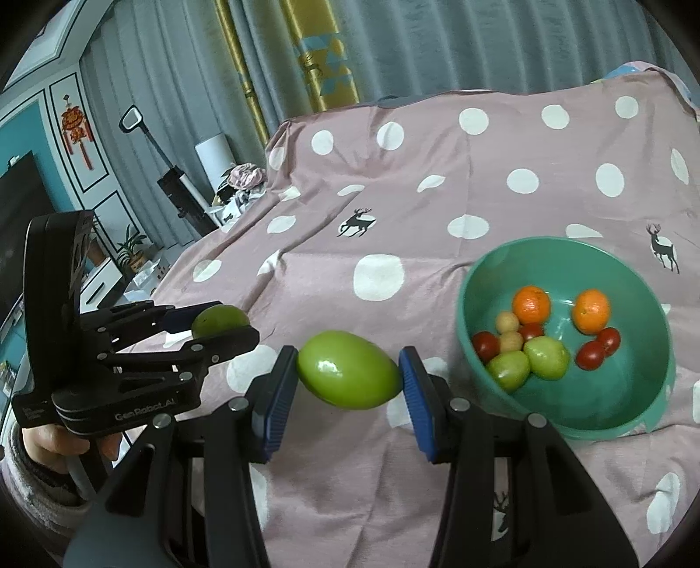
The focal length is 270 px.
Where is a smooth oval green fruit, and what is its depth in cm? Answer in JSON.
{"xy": [341, 367], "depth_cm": 10.0}
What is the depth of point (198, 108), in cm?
105.0
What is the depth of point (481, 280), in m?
0.225
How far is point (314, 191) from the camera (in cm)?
64.6
